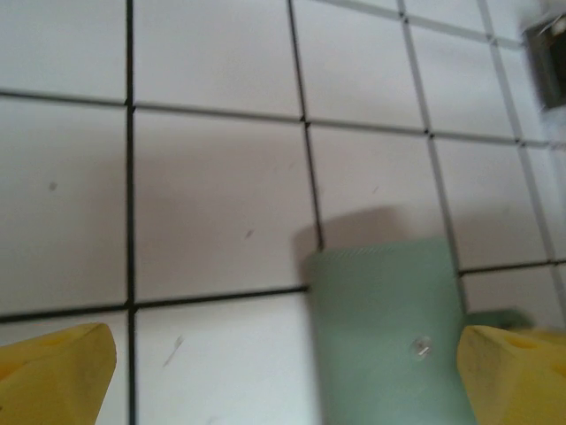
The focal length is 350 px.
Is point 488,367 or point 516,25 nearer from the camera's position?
point 488,367

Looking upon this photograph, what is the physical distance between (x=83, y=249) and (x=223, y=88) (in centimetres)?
11.3

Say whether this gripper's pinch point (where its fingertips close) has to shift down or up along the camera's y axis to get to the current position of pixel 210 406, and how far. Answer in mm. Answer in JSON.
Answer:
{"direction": "down", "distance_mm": 53}

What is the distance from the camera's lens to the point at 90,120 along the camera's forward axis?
6.68 inches

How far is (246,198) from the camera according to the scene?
189 mm

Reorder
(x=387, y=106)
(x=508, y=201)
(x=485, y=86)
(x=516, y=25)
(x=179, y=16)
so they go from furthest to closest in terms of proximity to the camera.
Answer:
(x=516, y=25) → (x=485, y=86) → (x=508, y=201) → (x=387, y=106) → (x=179, y=16)

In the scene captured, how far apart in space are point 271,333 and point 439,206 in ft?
0.478

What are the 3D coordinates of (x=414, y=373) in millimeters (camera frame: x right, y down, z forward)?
(67, 80, 175)

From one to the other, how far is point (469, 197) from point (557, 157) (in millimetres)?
125

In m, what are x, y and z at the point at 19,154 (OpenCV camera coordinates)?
(-0.118, -0.027, 0.155)

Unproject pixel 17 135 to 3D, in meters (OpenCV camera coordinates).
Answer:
(-0.120, -0.036, 0.157)

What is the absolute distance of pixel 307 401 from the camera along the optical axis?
175mm

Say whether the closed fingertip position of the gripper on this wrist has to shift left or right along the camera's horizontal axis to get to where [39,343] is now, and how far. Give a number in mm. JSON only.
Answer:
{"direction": "left", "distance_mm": 55}

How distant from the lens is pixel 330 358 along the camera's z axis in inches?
7.00

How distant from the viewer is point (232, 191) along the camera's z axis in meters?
0.188

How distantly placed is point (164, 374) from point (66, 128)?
4.85 inches

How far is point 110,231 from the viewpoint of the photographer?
6.34 inches

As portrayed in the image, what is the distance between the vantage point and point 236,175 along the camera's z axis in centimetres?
19.1

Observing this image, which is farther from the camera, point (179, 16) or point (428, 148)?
point (428, 148)

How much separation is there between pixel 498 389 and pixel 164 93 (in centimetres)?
18.8

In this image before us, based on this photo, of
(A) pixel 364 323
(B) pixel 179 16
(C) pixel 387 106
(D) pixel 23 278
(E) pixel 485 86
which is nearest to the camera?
(D) pixel 23 278

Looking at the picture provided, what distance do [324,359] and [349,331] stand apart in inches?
0.81

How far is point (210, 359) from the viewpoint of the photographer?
0.163 m

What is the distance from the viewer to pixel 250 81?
209mm

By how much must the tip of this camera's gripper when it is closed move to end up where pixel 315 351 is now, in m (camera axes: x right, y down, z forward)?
(0.016, 0.037, 0.089)

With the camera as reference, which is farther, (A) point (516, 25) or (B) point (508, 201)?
(A) point (516, 25)

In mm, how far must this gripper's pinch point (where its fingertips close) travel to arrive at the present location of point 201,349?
85
